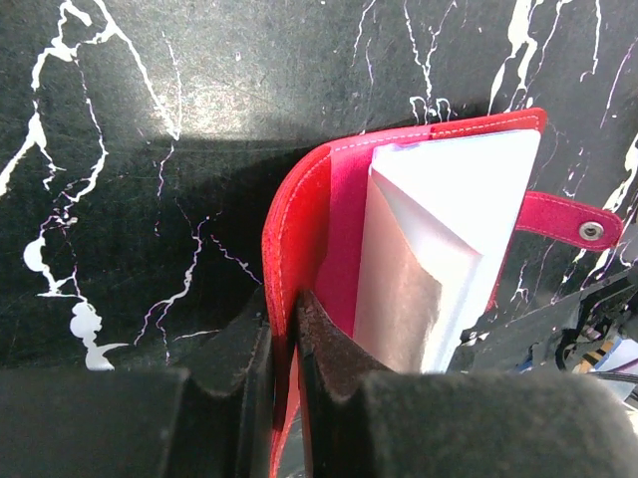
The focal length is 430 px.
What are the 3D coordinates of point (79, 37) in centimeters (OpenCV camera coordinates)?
(-5.2, -4.4, 9.0)

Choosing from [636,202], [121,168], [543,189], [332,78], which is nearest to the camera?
[121,168]

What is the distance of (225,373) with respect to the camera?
0.244 ft

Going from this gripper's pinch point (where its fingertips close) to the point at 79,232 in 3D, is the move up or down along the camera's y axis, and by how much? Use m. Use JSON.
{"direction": "up", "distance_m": 0.021}

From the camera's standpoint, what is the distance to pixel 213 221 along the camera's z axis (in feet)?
0.428

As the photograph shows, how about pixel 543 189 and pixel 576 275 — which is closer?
pixel 543 189

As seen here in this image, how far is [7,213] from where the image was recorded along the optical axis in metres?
0.098

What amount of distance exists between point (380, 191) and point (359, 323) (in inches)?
2.40

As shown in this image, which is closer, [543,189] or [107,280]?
[107,280]

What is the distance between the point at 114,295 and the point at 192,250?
0.087 ft

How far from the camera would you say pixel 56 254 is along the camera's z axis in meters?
0.109

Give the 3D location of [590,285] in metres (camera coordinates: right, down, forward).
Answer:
(0.209, 0.036, 0.342)

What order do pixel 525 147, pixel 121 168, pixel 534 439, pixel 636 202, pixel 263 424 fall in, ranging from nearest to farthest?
pixel 534 439 → pixel 263 424 → pixel 121 168 → pixel 525 147 → pixel 636 202

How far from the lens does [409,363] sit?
0.152 meters

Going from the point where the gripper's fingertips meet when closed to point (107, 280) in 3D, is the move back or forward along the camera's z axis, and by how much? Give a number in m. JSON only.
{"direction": "back", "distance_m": 0.029}

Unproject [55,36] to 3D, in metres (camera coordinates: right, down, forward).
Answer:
(-0.056, -0.043, 0.088)

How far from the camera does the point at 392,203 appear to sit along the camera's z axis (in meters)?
0.141

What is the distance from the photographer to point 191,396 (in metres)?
0.038

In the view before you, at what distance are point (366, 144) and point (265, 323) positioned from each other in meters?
0.070

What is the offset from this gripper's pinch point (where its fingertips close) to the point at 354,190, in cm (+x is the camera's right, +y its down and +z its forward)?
(2.4, -3.6, 0.2)

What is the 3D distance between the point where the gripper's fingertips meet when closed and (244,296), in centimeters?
1.5

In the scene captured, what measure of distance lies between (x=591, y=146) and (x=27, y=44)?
0.256 metres

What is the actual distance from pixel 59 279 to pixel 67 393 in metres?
0.096

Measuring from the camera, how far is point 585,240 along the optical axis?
211 mm

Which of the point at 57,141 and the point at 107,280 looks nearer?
the point at 57,141

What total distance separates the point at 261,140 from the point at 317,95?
22 millimetres

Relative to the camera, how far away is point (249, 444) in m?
0.061
